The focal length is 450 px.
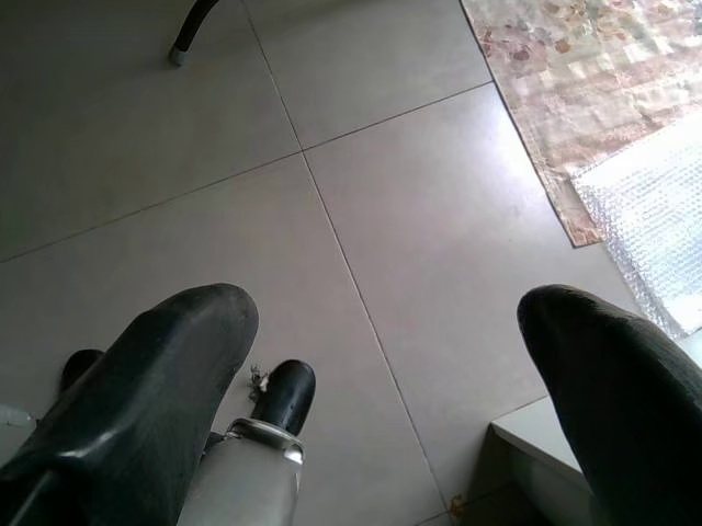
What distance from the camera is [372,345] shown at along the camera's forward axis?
0.668m

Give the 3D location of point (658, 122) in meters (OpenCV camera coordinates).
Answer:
(0.508, -0.228, 0.732)

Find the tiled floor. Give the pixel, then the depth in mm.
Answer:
(417, 219), 704 mm

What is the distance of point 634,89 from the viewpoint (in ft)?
2.447

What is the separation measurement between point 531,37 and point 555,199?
0.968 ft

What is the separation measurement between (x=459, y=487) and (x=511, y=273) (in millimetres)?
324

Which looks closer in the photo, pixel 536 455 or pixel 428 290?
pixel 536 455

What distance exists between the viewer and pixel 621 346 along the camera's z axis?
2.72 inches

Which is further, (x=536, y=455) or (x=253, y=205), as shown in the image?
(x=253, y=205)

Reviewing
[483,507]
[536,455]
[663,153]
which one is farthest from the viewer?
[663,153]

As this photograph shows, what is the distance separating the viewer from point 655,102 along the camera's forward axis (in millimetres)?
740

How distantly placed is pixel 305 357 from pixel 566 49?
2.231 ft

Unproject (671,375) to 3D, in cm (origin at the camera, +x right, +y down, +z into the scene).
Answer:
(4.4, 1.6, 6.1)

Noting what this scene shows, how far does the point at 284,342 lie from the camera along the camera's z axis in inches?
26.29

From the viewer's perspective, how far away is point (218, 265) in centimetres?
68.7

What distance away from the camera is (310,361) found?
663mm

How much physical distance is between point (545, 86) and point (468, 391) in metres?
0.523

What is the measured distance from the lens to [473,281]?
68.7 centimetres
